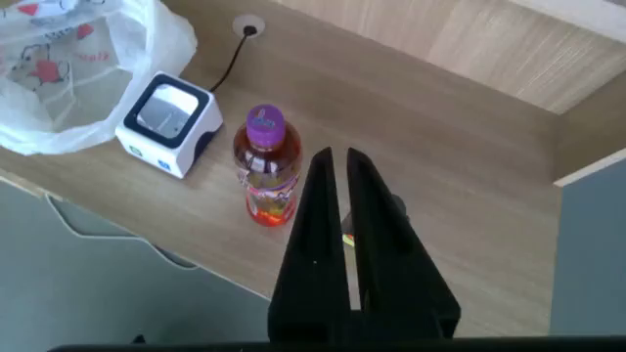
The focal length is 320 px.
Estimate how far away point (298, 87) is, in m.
0.533
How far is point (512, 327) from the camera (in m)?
0.426
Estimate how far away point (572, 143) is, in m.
0.495
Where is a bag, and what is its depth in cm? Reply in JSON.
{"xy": [85, 48], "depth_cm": 50.9}
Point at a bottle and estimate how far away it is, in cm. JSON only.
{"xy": [266, 145], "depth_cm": 25.8}
